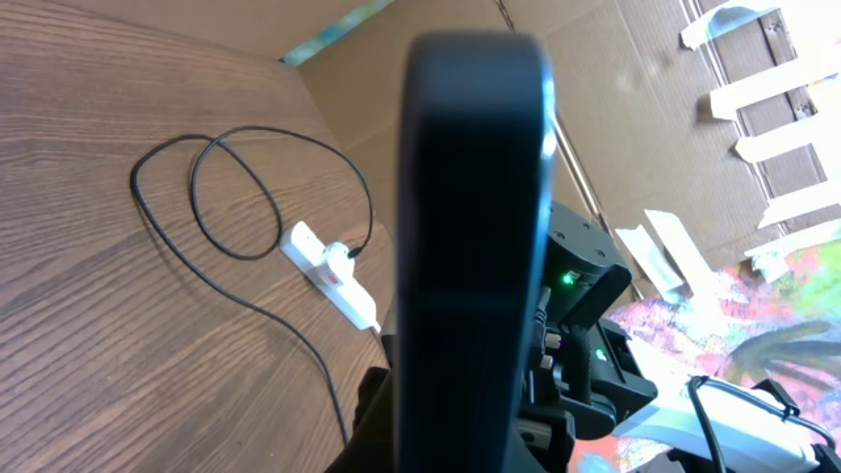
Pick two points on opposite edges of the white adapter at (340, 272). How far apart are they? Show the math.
Actual size ≈ 6.5 cm
Endpoints: (323, 291), (353, 260)
Apparent size = sqrt((353 - 323)^2 + (291 - 260)^2) = 43 px
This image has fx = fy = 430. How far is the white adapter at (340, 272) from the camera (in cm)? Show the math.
Depth = focal length * actual size / apparent size = 430 * 6.5 / 43 = 65.0 cm
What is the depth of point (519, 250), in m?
0.045
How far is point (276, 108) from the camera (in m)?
0.783
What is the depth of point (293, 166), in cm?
74.3
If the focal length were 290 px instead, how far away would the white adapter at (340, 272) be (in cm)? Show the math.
Depth = focal length * actual size / apparent size = 290 * 6.5 / 43 = 43.8 cm
